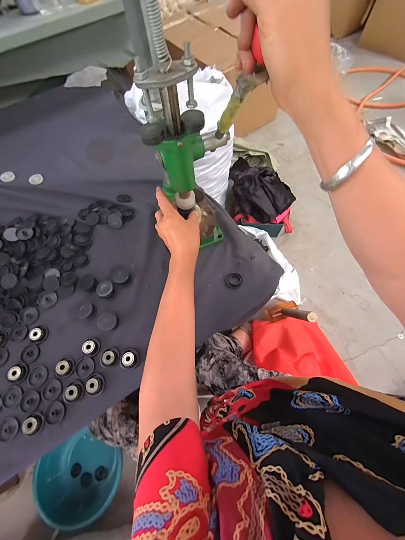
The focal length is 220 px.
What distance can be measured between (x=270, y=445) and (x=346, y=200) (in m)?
0.26

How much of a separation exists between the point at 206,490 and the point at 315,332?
2.338 feet

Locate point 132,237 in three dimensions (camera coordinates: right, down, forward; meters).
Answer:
(-0.160, -0.074, 0.513)

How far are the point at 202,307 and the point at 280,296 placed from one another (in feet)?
1.90

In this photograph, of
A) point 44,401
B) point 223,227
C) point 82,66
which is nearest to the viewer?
point 44,401

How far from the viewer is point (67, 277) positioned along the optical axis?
475 millimetres

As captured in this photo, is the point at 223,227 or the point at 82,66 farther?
the point at 82,66

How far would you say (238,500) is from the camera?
7.75 inches

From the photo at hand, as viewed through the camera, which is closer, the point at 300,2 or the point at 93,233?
the point at 300,2

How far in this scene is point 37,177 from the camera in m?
0.60

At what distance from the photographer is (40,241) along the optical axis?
1.651 feet

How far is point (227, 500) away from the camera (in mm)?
197

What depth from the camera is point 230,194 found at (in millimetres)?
1053

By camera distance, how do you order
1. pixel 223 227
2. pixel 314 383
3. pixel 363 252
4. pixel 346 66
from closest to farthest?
pixel 363 252, pixel 314 383, pixel 223 227, pixel 346 66

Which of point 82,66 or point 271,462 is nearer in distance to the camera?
point 271,462

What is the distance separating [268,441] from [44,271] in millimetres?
508

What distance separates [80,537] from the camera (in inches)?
23.38

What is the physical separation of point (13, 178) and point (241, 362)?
765 mm

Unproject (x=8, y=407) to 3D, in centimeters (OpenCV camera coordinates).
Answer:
(-33.1, 23.4, 38.0)

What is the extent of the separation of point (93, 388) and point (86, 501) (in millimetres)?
602

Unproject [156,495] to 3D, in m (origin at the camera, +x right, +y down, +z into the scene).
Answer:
(-0.040, 0.197, 0.195)

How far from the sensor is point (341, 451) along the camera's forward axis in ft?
0.66

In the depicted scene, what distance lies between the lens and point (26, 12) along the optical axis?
0.61 m
